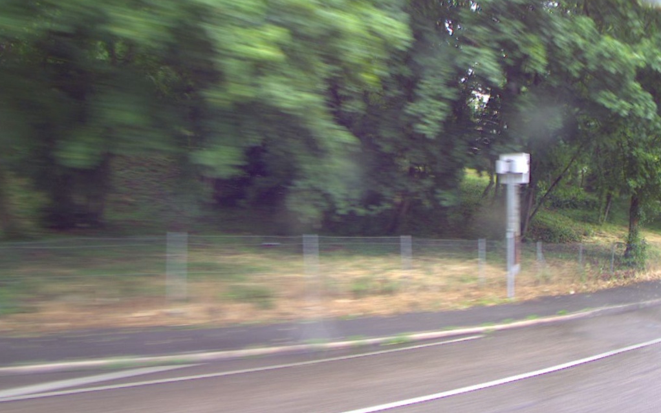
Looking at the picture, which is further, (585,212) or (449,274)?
(585,212)

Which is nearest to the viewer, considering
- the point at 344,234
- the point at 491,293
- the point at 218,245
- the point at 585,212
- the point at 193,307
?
the point at 193,307

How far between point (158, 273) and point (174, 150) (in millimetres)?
2041

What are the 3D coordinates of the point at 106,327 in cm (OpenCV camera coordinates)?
(-317, 165, 881)

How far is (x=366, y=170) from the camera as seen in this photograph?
1689 cm

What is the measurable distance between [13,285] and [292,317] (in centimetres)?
440

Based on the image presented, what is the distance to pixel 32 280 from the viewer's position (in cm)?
980

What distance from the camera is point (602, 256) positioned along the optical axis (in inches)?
820

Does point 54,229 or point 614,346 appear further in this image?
point 54,229

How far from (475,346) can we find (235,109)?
5.73 metres

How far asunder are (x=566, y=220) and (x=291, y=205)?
51.2 ft

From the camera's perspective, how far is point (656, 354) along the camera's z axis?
28.2 feet

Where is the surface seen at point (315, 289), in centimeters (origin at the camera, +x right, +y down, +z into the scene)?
(-27, 139, 1100)

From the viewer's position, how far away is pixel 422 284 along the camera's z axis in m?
13.0

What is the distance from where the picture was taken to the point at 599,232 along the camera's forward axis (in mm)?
25985

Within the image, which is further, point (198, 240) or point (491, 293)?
point (198, 240)

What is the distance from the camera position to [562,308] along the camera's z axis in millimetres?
12932

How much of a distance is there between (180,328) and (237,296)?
1.31m

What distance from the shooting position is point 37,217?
13.8m

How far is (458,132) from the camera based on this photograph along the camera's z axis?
638 inches

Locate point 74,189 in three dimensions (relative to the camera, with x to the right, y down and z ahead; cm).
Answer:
(-547, -34, 1337)

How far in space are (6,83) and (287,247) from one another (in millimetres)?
8517

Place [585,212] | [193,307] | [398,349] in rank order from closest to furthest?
[398,349], [193,307], [585,212]
